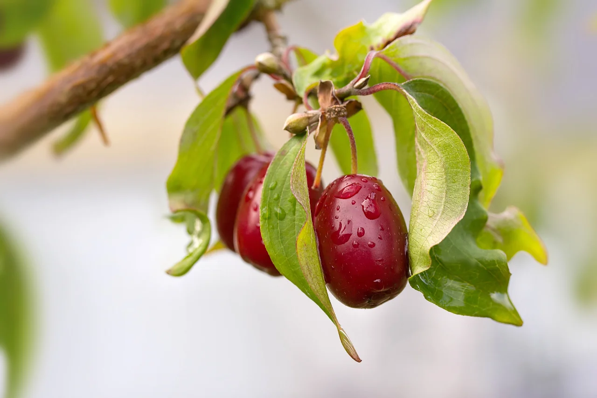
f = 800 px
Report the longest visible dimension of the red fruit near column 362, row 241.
0.019 m
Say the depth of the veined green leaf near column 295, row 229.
0.115 m
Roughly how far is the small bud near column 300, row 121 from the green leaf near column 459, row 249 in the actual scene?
0.030 m
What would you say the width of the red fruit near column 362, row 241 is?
0.012 m
